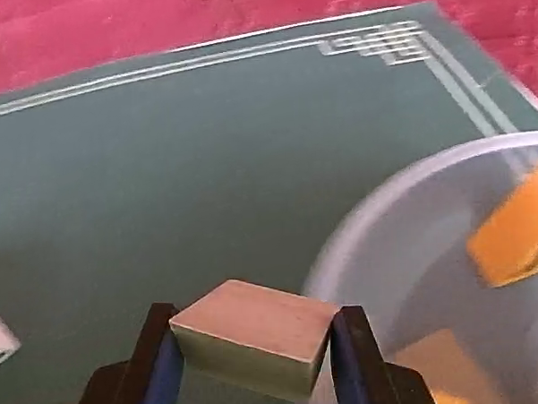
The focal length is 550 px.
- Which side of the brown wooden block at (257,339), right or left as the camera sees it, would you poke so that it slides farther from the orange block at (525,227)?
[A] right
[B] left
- A
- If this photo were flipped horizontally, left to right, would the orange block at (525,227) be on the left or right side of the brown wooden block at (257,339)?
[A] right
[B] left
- B
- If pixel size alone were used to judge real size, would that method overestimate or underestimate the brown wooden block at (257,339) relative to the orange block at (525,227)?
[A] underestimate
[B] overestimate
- B
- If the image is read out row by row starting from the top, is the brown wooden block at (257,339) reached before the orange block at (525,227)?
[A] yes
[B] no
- B
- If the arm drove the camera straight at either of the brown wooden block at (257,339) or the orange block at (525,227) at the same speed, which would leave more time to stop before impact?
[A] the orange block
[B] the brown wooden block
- A
